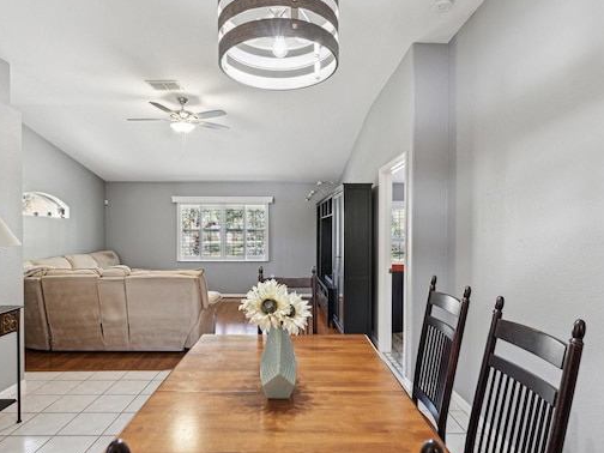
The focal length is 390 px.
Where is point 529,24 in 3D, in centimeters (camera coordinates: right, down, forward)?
(121, -108, 215)

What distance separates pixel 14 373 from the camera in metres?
3.21

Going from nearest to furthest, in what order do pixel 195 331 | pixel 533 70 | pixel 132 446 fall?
pixel 132 446 → pixel 533 70 → pixel 195 331

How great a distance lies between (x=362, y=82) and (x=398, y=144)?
2.93ft

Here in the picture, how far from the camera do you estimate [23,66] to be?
355 centimetres

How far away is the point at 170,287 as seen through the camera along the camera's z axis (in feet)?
14.0

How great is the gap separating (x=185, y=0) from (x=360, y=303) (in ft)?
11.3

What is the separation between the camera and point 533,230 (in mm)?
2071

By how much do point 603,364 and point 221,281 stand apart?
748 centimetres

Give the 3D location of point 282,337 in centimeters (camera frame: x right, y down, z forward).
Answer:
(-7, 38, 133)

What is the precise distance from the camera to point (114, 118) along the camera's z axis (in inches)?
206

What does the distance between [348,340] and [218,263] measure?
22.1 feet

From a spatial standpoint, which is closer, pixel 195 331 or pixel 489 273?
pixel 489 273

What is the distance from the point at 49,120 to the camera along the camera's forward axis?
17.6 ft

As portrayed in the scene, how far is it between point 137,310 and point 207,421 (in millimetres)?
3484

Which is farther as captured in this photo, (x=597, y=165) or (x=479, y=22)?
(x=479, y=22)

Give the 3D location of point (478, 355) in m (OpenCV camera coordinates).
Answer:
(1.18, 0.86, 2.60)

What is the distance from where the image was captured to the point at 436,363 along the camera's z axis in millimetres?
1611

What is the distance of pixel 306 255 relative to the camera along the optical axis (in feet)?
28.1

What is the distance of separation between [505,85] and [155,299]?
12.4 ft

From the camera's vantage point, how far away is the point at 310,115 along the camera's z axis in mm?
5116

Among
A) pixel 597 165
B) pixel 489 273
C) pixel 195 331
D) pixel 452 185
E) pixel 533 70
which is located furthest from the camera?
pixel 195 331

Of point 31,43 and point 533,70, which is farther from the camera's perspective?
point 31,43
